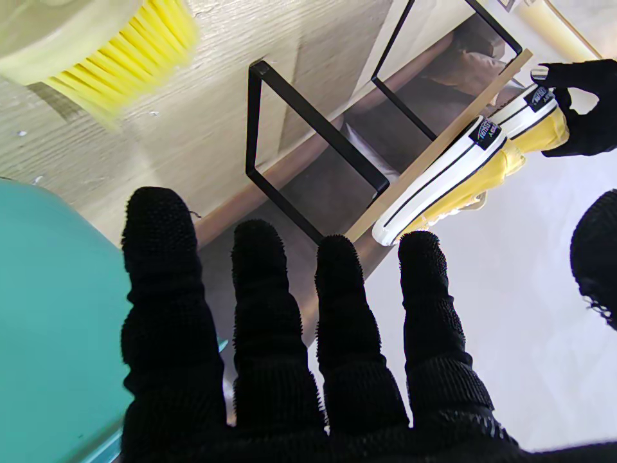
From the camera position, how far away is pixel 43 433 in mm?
108

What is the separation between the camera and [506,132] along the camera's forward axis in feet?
1.09

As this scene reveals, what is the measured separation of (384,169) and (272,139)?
208mm

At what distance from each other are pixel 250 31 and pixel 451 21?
575mm

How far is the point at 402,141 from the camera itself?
1.927ft

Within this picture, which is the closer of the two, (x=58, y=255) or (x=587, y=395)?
(x=58, y=255)

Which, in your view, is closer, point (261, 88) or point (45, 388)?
point (45, 388)

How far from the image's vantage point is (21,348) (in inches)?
4.97

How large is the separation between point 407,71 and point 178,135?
1.640 ft

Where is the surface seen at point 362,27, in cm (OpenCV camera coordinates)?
(6.4, -23.6, 40.0)

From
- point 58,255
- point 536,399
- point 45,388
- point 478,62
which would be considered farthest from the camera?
point 478,62

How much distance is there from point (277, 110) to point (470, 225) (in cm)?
35.3

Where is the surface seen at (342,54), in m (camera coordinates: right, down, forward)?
(0.042, -0.209, 0.412)

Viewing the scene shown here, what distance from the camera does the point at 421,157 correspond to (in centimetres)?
30.9

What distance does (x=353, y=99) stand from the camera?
0.57m

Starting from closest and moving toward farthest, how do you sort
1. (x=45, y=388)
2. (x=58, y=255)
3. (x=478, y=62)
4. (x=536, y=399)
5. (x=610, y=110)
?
(x=45, y=388)
(x=58, y=255)
(x=610, y=110)
(x=536, y=399)
(x=478, y=62)

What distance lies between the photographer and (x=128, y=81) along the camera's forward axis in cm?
19.2

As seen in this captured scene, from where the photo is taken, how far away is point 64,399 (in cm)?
12.1

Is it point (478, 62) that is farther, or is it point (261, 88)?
point (478, 62)

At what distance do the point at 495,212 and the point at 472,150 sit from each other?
30.8cm

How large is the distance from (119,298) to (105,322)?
23 millimetres

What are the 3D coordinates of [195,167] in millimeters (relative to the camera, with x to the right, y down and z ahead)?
(-110, -64, 361)

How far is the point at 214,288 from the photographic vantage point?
1.533 ft
